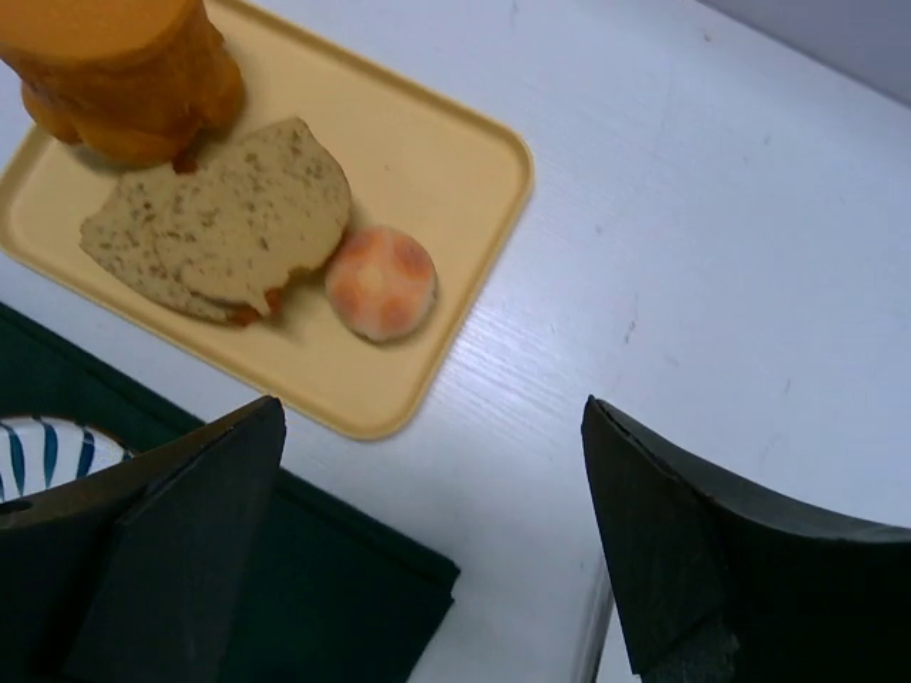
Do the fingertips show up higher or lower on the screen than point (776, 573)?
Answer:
Higher.
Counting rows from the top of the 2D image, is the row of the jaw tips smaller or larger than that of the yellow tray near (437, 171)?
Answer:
Larger.
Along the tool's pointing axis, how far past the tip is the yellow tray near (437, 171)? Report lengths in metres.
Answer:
0.239 metres.
